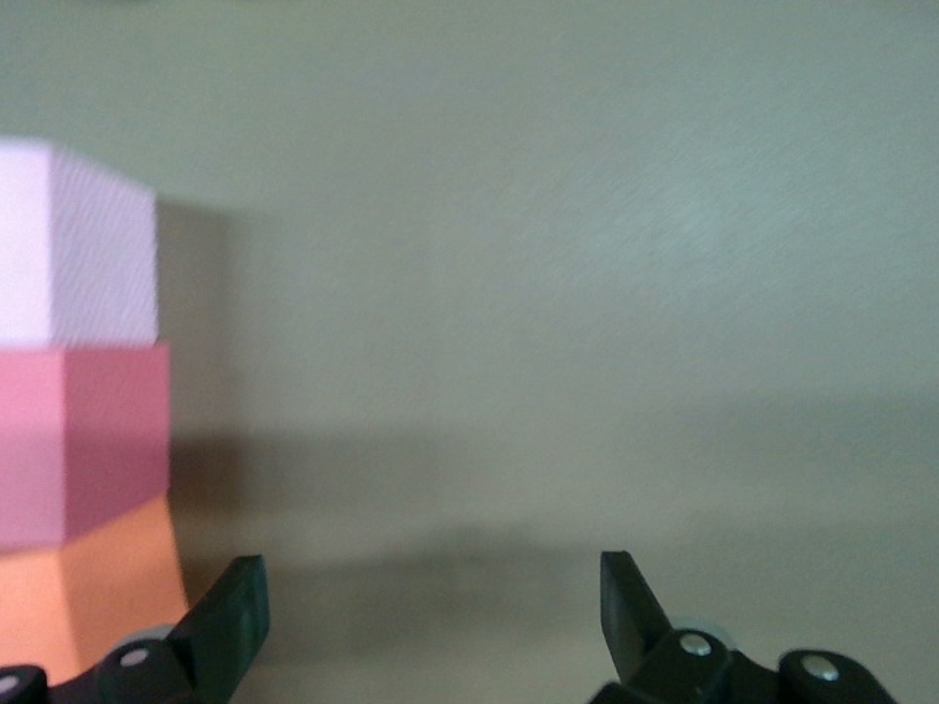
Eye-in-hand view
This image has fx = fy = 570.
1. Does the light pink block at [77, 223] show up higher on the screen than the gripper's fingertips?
Yes.
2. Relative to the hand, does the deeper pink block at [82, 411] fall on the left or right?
I'd say left.
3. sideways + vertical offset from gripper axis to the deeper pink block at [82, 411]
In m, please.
It's 0.111 m left and 0.040 m up.
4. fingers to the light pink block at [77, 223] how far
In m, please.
roughly 0.154 m
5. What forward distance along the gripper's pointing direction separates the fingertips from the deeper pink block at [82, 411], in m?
Approx. 0.018 m.
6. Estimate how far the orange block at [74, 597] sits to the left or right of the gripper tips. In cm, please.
11.0 cm left.
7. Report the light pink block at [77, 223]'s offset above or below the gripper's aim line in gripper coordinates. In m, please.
You'd move 0.099 m up.
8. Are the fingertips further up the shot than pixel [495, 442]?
No.
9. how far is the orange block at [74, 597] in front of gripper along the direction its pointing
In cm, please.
Approximately 0.6 cm.
